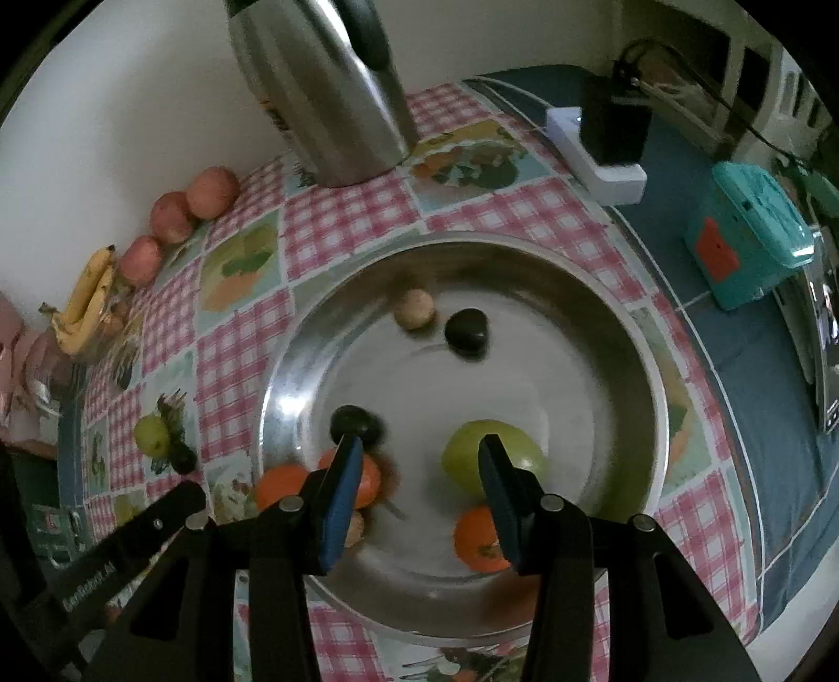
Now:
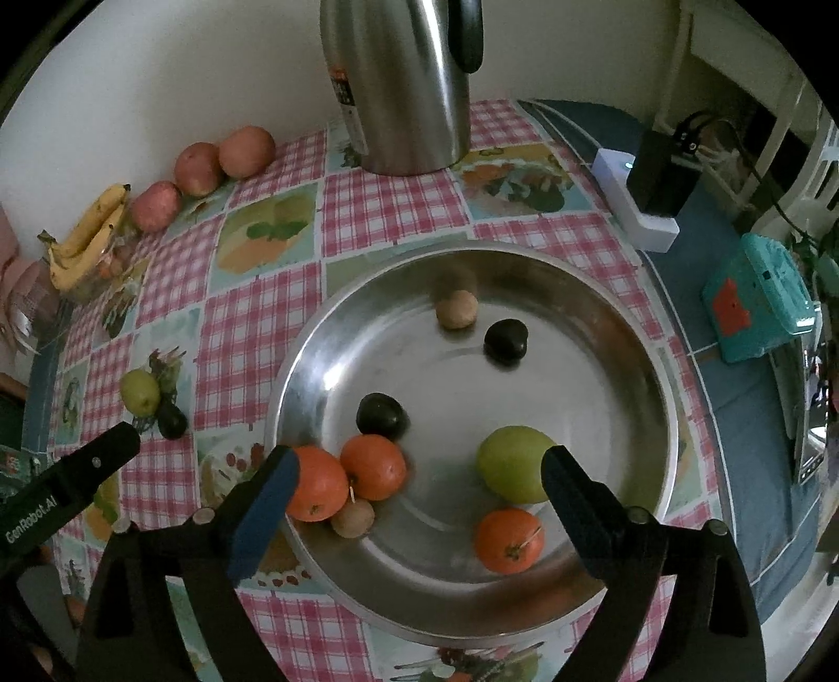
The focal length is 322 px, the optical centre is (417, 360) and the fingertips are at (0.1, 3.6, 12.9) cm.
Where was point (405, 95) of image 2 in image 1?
[336, 107]
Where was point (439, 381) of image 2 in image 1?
[407, 384]
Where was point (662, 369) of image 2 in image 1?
[638, 332]
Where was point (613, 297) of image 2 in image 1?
[573, 264]
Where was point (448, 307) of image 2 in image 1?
[403, 309]
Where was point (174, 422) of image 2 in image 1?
[183, 458]
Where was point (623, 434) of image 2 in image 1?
[604, 411]
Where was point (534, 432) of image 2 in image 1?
[498, 424]
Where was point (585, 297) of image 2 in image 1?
[542, 271]
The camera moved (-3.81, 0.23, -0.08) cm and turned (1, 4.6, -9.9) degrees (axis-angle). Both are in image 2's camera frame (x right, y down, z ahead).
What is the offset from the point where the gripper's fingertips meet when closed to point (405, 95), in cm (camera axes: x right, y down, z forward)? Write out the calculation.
Match in image 1: (336, 107)
Lens distortion: too large to triangulate
Estimated depth: about 19.4 cm
Right of the camera: about -1.0 cm
Down from the camera: about -21.4 cm
Offset = (right, down, depth) - fingertips = (-1.0, -21.4, 19.4) - (0.1, 3.6, 12.9) = (-1.1, -25.0, 6.5) cm
Would closing now pinch that exact spot? no
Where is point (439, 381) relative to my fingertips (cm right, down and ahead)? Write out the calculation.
Match in image 1: (407, 384)
Lens distortion: small
Corrected for the turn = (407, 384) rotated by (-1, -4.6, 9.9) degrees = (377, 385)
Parallax in x = 377 - 439 = -62 px
Pixels from centre = 377 - 417 = -40 px
Depth = (focal length * move right - pixels from centre * move ahead) / parallax = (322 * (-3.81) - (-40) * (-0.08)) / (-62) = (-1226.82 - 3.2) / (-62) = -1230.02 / (-62) = 19.8 cm
Right of the camera = (x - centre x) * depth / focal length = (439 - 417) * 19.8 / 322 = 1.4 cm
Down from the camera = (y - centre y) * depth / focal length = (381 - 360) * 19.8 / 322 = 1.3 cm
Offset = (right, down, depth) - fingertips = (1.4, 1.3, 19.8) - (0.1, 3.6, 12.9) = (1.3, -2.3, 6.9) cm
Would closing now pinch that exact spot? no
